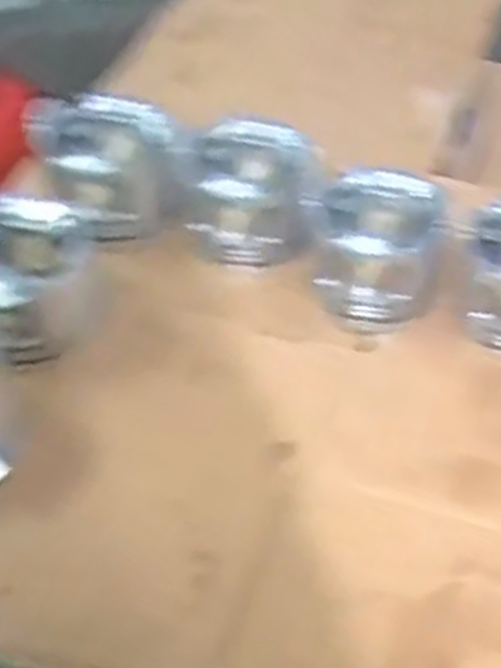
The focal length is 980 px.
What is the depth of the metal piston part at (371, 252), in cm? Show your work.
Edges: (379, 168), (379, 334)
Actual size ≈ 14.1 cm
Size in pixels = 334 − 168 = 166 px
Depth = focal length × actual size ÷ size in pixels = 980 × 14.1 ÷ 166 = 83.2 cm
